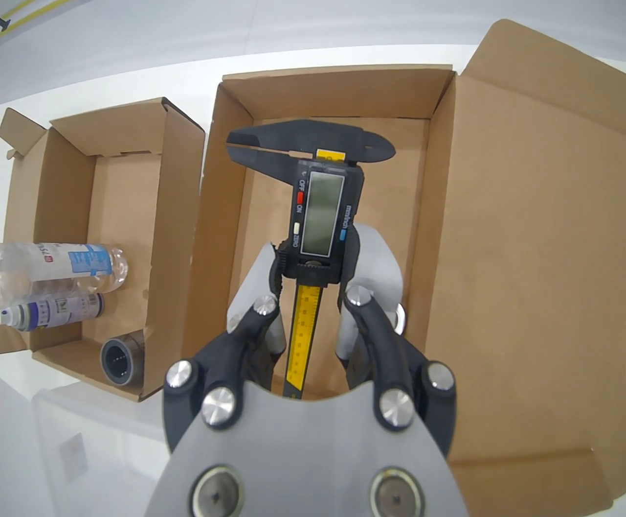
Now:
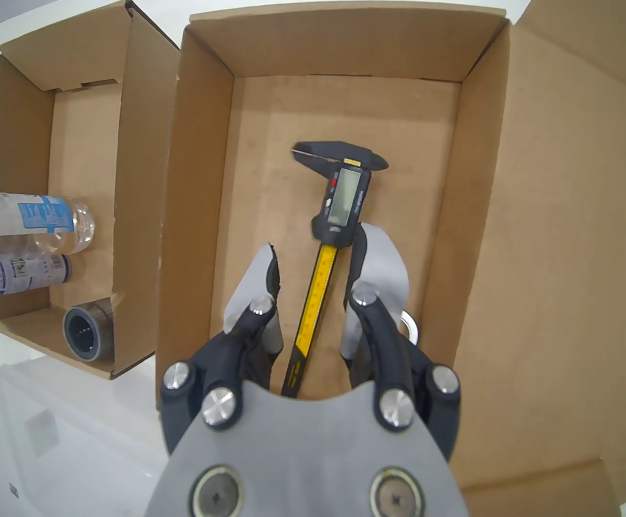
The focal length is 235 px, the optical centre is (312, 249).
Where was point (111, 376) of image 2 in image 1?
[140, 398]
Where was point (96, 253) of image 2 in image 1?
[127, 292]
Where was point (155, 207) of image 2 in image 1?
[181, 253]
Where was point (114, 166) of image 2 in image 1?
[147, 219]
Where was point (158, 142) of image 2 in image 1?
[186, 202]
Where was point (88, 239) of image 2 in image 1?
[121, 279]
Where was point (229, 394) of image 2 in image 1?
on the gripper
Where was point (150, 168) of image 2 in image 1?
[179, 223]
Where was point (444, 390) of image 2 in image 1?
on the gripper
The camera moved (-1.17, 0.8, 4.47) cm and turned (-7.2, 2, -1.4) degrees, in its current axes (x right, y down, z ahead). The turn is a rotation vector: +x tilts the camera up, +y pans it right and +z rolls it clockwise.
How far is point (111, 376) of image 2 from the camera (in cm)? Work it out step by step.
In image 1: (140, 398)
Lens distortion: too large to triangulate
Depth by eye ~ 19.2 cm
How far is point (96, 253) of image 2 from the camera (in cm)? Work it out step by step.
In image 1: (127, 292)
Lens distortion: too large to triangulate
Depth by eye ~ 26.7 cm
